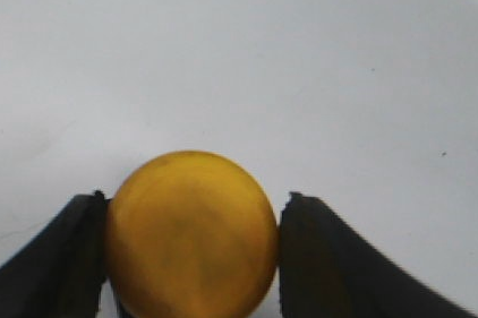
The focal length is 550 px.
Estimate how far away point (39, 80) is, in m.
0.198
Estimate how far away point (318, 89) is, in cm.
21.0
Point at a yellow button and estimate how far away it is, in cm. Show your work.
Pixel: (191, 222)
Endpoints: (105, 243), (276, 243)
Apparent span = 276 - 105 = 171 px
Physical span ≈ 3.6 cm
Depth = focal length * physical span / apparent span = 550 * 3.6 / 171 = 11.6 cm
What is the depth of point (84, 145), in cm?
19.3
